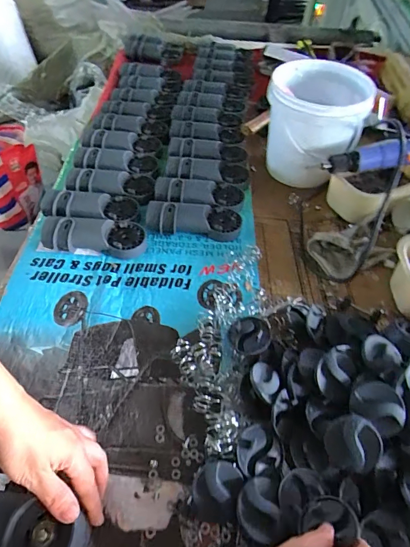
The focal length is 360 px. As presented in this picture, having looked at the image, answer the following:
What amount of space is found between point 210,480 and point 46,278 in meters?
0.378

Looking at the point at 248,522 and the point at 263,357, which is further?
the point at 263,357

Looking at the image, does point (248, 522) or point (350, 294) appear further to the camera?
point (350, 294)

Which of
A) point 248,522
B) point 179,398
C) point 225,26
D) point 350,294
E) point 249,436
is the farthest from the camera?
point 225,26

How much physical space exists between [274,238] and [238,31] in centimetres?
95.6

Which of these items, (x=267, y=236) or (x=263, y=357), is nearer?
(x=263, y=357)

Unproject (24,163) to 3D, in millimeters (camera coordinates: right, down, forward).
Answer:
(-736, -449, 1468)

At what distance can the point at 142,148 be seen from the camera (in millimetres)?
751

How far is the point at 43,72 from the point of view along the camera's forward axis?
5.063 feet

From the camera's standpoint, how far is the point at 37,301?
536 mm

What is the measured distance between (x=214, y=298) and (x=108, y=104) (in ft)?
1.857

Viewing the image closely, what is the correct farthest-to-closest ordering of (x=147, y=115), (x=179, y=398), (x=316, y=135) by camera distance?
1. (x=147, y=115)
2. (x=316, y=135)
3. (x=179, y=398)

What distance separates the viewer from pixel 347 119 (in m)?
0.597

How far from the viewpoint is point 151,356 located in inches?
19.28

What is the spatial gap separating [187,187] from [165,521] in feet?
1.652

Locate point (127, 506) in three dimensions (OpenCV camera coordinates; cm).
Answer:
(-8.2, 24.8, 38.3)

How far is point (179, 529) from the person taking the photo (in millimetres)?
373

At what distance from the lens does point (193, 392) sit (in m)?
0.462

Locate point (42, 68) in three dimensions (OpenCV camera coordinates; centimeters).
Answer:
(-69.6, -88.0, 154.9)

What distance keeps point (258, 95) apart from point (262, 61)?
193 mm

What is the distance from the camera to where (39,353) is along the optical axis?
0.489m

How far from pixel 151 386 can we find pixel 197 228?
27.7cm

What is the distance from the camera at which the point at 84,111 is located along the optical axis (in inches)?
52.31
